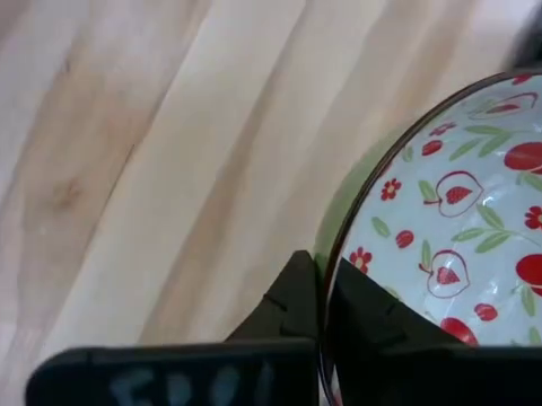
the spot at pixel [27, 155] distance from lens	17.3 cm
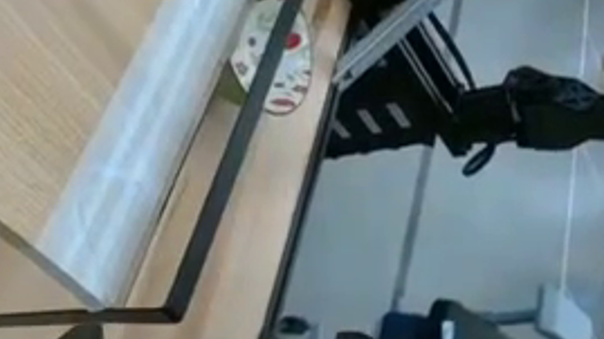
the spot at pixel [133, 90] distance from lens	33.5 cm
